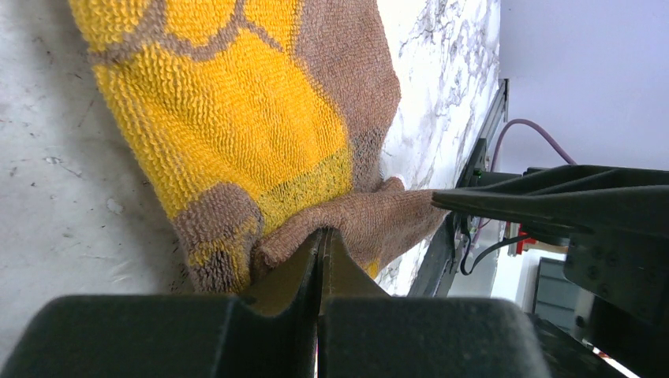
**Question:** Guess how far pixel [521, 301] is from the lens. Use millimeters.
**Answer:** 2063 millimeters

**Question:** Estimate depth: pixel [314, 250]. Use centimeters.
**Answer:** 11.4 centimeters

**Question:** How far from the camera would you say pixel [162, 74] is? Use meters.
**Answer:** 0.076 meters

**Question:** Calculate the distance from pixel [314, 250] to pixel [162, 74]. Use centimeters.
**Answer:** 6.7 centimeters

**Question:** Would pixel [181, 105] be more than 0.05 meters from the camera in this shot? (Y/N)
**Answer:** Y

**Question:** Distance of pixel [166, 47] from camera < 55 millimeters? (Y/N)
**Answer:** N

